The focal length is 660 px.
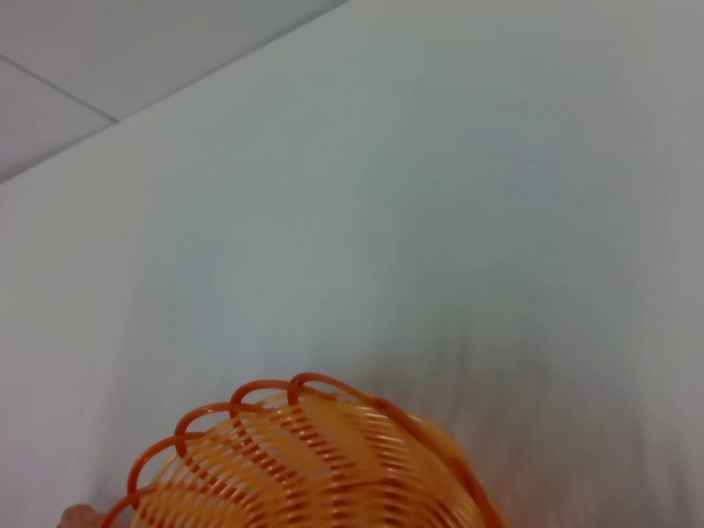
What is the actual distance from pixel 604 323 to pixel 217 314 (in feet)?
0.669

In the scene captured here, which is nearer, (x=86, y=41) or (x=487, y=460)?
(x=487, y=460)

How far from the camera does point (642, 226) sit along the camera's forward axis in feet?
0.730

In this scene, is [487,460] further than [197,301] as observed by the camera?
No

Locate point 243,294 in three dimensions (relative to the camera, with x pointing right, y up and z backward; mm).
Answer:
(-60, -15, -344)

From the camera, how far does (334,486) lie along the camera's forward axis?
24.6 centimetres

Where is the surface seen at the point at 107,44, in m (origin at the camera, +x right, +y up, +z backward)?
(-0.156, 0.137, -0.417)

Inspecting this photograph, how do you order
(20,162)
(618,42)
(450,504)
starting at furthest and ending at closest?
1. (20,162)
2. (618,42)
3. (450,504)

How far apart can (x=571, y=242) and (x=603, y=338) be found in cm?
3.7

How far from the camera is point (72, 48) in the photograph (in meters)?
0.423

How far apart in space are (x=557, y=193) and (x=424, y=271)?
0.061 meters

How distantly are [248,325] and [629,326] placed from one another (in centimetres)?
18.6

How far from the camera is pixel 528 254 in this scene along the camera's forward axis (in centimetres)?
24.6

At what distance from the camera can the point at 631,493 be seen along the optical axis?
0.198 meters

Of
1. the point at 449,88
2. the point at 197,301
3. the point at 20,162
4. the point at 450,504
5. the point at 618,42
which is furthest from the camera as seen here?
the point at 20,162

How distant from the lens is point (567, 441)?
0.707 ft

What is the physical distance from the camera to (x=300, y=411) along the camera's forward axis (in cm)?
23.8

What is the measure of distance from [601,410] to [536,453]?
0.085 feet

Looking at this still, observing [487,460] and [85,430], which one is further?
[85,430]

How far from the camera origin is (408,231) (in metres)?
0.287

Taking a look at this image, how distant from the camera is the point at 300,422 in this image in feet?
0.791

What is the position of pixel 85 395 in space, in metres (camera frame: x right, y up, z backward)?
(-0.165, -0.078, -0.405)

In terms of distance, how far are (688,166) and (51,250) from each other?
44.1cm
